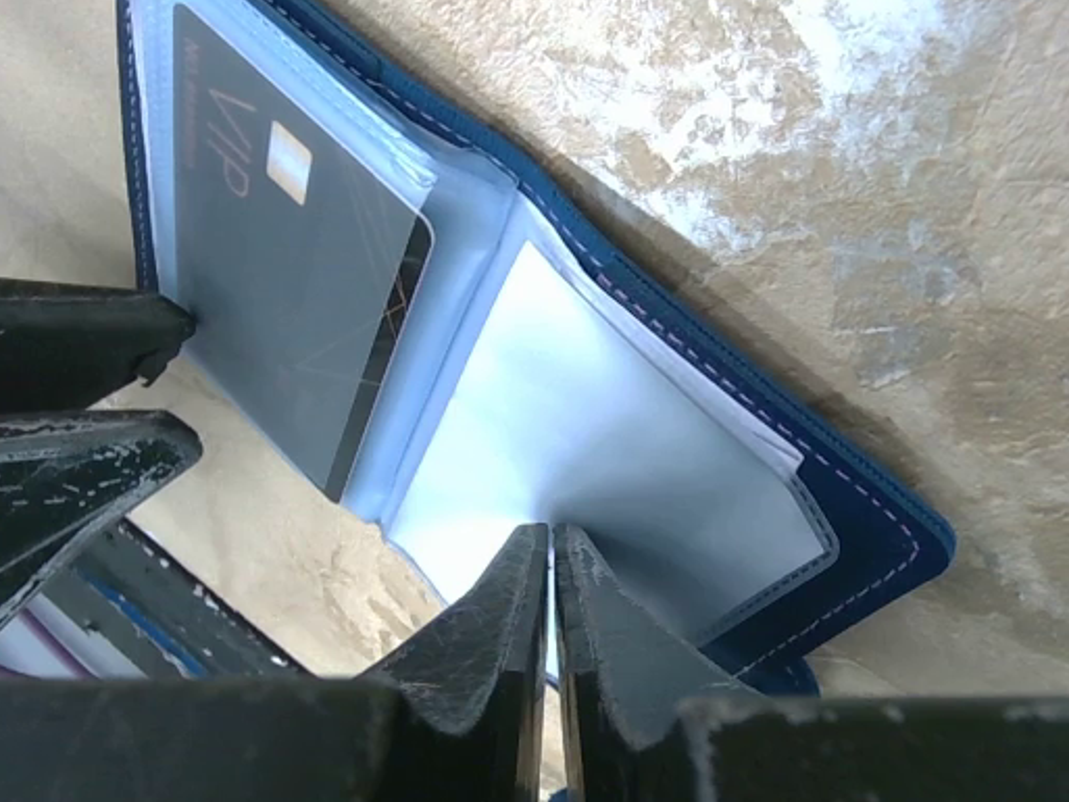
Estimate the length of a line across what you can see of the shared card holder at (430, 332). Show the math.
Physical span ≈ 15.4 cm
Opposite edges: (124, 61), (802, 653)
Span in the image = sqrt((802 - 124)^2 + (653 - 61)^2) = 900 px
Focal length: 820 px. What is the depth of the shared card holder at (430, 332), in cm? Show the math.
Distance from the camera = focal length * physical span / span in the image = 820 * 15.4 / 900 = 14.0 cm
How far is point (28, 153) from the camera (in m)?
0.199
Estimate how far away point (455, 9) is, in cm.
11.0
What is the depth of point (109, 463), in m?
0.147
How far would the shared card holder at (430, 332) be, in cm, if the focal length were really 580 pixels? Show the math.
Distance from the camera = focal length * physical span / span in the image = 580 * 15.4 / 900 = 9.9 cm
